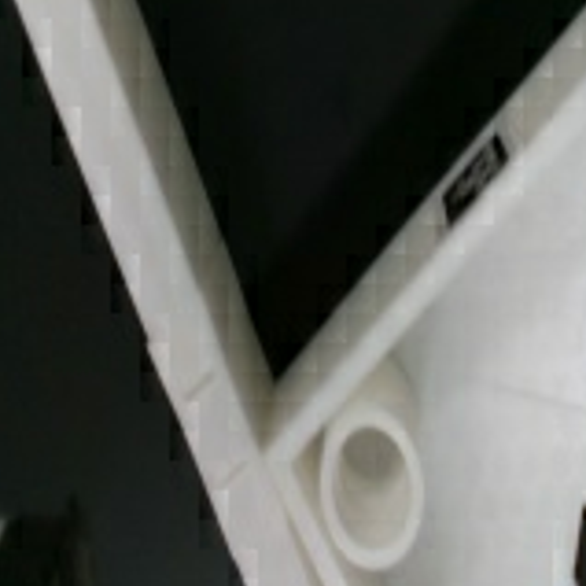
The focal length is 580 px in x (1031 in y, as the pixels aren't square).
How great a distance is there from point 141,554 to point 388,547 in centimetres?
10.6

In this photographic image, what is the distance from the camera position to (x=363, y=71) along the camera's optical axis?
0.624ft

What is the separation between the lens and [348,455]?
206mm

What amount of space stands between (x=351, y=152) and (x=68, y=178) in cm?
10.3

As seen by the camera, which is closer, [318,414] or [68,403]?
[318,414]

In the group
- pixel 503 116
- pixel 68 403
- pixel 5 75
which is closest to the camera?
pixel 503 116

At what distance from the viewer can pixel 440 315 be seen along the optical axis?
202mm

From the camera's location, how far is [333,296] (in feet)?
0.680

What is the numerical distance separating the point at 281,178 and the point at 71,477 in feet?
0.371

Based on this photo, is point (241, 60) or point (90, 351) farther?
point (90, 351)

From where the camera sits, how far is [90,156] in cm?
17.8

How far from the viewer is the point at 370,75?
0.190 m

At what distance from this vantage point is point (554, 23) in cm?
17.9

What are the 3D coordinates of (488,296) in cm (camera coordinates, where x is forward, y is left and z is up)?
(19.8, -6.6, -0.1)

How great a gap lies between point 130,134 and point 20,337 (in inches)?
3.38

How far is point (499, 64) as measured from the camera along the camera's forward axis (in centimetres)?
18.4

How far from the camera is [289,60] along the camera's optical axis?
193mm

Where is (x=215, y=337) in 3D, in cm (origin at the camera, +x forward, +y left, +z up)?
(18.6, 2.5, -0.8)

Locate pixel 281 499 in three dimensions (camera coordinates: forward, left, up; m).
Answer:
(0.196, 0.004, -0.039)

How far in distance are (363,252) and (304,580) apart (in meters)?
0.066

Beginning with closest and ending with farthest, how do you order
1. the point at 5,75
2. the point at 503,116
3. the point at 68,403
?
the point at 503,116
the point at 5,75
the point at 68,403

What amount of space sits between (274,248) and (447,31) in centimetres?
7.2
